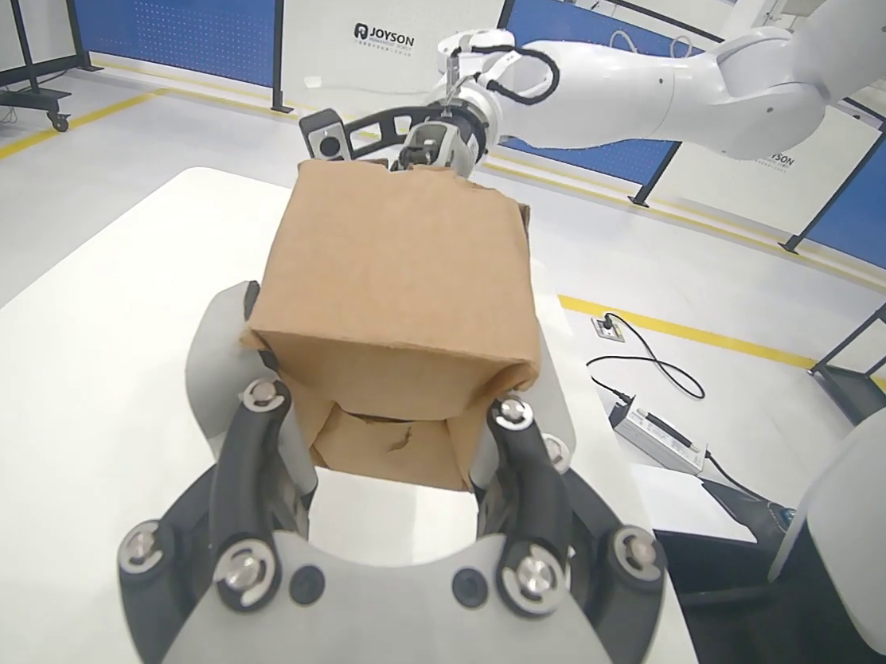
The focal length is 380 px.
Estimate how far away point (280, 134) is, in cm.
250.1
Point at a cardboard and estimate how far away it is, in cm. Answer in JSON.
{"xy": [396, 315], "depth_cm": 9.4}
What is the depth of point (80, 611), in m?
0.19
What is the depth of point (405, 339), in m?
0.09
